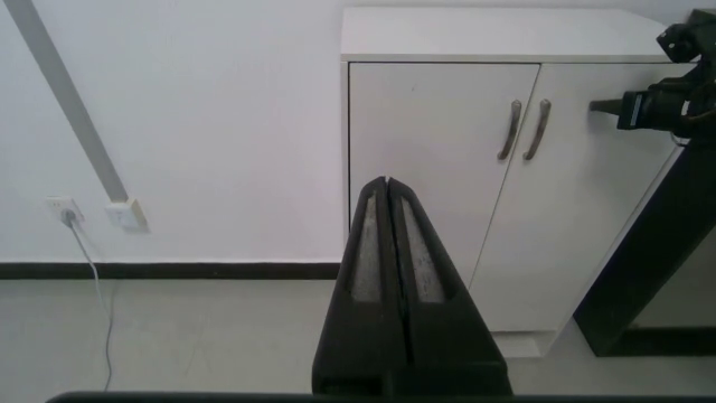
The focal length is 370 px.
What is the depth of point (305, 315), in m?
0.969
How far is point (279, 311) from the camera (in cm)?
97.6
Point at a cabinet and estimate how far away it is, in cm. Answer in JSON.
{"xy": [435, 146], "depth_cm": 48.9}
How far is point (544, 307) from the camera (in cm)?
74.6
